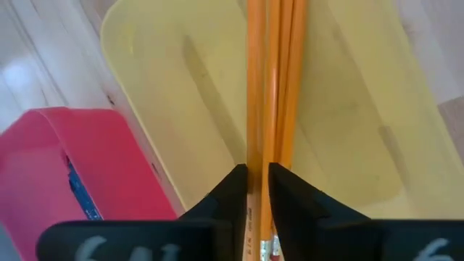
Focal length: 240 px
Quick one: fingertip distance to the yellow bin seen at x=375, y=156? (in cm) Say it as you would aloud.
Answer:
ten centimetres
